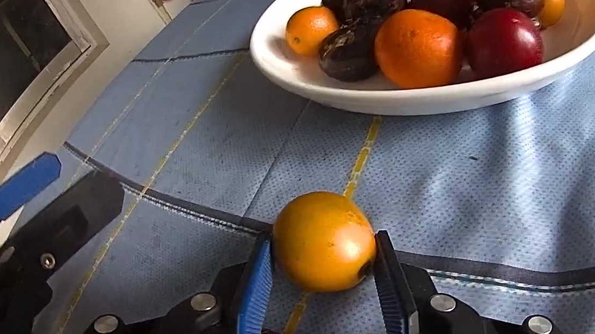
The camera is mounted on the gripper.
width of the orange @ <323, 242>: 1.4 inches
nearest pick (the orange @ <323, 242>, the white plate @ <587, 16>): The orange
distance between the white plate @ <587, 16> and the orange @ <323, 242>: 7.8 inches
